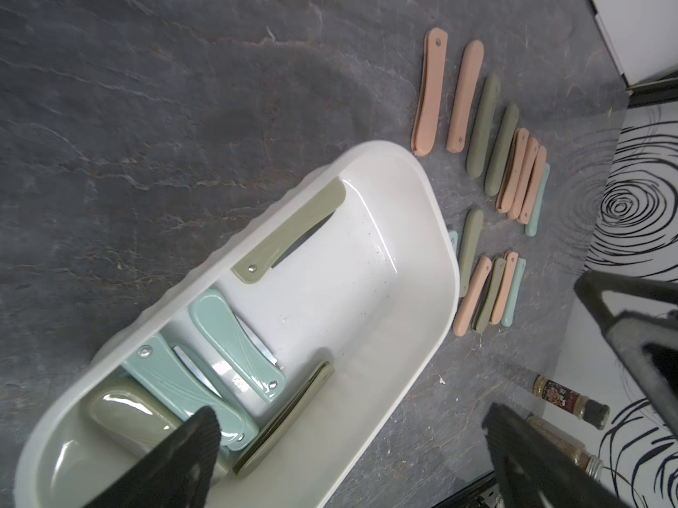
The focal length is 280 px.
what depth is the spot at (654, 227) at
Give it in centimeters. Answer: 54.1 centimeters
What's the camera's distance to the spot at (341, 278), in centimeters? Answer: 24.3 centimeters
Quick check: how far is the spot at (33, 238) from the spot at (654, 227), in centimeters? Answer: 87.5 centimeters
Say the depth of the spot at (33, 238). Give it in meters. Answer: 0.144 meters
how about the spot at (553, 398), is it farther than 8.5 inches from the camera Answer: yes
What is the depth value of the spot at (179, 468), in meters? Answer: 0.074 meters
